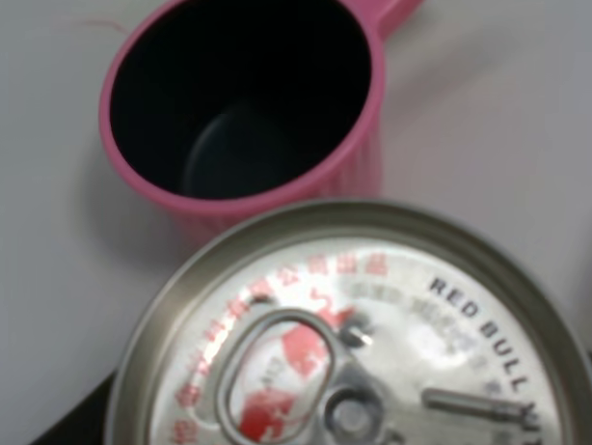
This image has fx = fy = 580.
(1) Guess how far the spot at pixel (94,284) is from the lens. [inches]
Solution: Approximately 10 in.
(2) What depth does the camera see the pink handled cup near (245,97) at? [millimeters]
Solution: Approximately 250 mm.
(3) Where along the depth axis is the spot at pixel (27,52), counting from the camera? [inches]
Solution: Approximately 13 in.
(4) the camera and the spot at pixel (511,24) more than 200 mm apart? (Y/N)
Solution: Y.
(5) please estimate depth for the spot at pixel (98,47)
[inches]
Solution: Approximately 12 in.
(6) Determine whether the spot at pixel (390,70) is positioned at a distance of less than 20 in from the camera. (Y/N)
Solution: Y.
